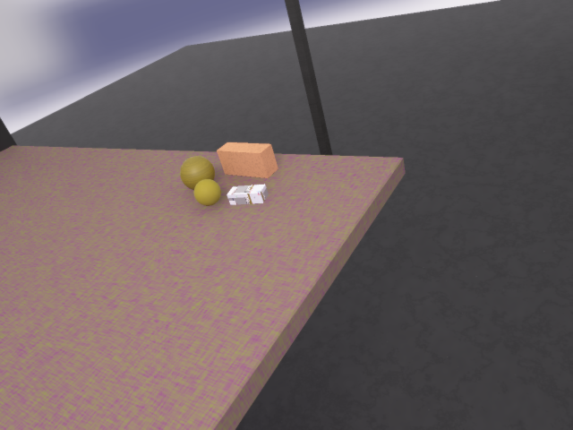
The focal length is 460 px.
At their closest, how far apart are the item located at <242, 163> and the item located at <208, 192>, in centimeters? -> 6.4
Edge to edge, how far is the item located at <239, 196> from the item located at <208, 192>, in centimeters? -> 1.6
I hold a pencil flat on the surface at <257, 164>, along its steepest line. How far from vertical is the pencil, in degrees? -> 0
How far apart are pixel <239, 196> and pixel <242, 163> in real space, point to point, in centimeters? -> 9.2
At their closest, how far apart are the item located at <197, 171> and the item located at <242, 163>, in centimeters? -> 2.0
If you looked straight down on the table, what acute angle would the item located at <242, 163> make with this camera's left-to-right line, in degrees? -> 34
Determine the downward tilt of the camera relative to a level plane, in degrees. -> 31
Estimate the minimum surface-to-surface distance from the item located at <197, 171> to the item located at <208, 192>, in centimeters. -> 1.7
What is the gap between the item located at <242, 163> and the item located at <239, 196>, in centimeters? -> 5.1
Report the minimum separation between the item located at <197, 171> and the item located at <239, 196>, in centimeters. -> 5.7
